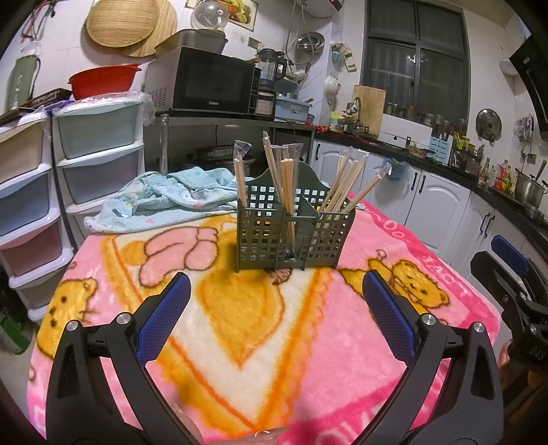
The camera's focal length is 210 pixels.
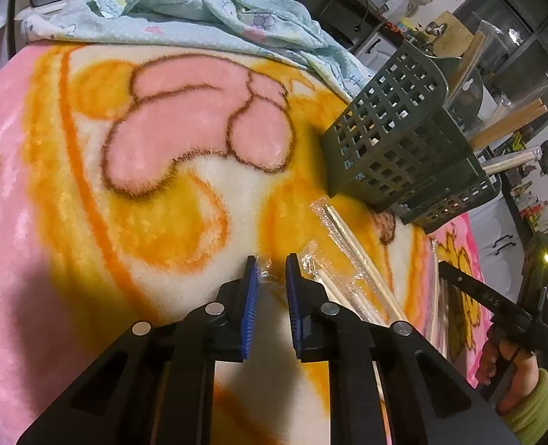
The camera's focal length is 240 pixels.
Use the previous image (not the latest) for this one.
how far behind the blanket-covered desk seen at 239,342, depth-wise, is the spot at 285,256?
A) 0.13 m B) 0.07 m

A)

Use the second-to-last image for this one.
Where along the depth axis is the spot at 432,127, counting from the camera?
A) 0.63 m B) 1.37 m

B)

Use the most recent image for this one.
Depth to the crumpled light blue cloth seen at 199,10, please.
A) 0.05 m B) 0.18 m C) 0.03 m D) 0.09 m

B)

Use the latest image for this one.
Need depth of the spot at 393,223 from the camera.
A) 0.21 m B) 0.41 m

A)

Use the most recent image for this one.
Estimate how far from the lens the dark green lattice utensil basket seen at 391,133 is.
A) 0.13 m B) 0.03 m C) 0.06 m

A)

